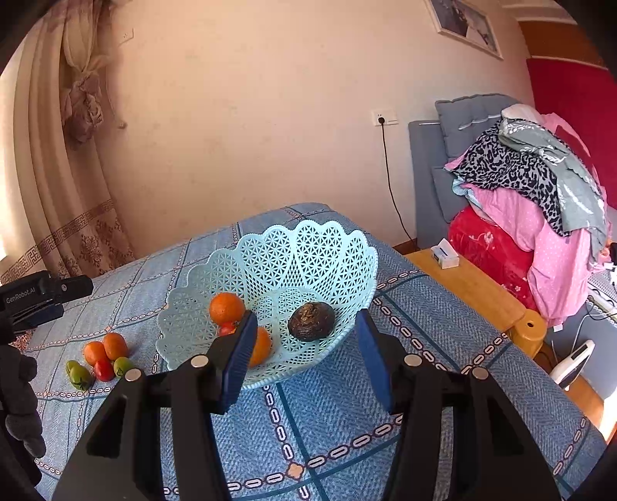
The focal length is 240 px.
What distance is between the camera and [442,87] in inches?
45.38

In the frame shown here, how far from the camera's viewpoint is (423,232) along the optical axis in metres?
1.482

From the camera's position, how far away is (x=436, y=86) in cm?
114.6

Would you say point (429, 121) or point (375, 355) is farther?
point (429, 121)

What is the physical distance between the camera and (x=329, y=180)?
124.7cm

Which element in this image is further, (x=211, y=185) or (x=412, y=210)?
(x=412, y=210)

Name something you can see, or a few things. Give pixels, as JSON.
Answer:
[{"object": "red tomato", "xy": [226, 328]}]

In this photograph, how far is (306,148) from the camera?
1145 mm

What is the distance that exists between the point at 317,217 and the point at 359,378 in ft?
1.106

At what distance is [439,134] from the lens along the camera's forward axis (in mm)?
1172

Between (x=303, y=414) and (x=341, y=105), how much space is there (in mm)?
1337

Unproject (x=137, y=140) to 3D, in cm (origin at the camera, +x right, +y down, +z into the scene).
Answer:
(-83.7, -56.7, 85.9)

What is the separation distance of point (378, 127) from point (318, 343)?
1.355 metres

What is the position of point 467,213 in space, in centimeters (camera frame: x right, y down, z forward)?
(90.6, -23.1, 109.6)

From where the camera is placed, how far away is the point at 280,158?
1.131m

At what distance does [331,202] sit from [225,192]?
57.9cm

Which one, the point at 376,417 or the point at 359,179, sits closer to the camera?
the point at 376,417

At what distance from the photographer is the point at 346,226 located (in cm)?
40.6
